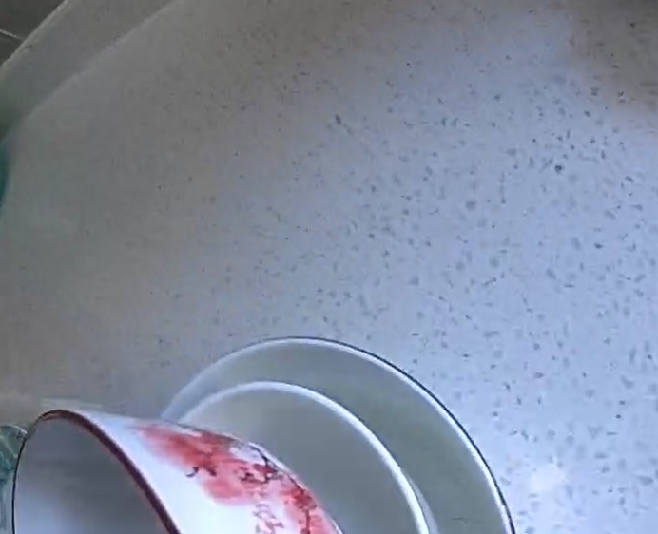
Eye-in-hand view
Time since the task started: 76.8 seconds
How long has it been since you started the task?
76.8 seconds

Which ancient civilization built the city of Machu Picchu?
Machu Picchu was built by the Inca civilization in the 15th century.

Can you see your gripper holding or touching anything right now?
No, I can't see my gripper holding or touching anything in this photo.

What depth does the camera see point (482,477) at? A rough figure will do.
around 137 mm

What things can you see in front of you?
I can see a white bowl or cup with a red floral design, white dishes with a dark outer rim, a speckled pale surface, and bits of something greenish at the left edge.

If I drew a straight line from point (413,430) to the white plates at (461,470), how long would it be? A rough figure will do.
around 19 mm

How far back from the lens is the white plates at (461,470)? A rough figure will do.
around 142 mm

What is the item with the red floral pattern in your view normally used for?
It looks like a bowl or cup, which is normally used for holding food or drink.

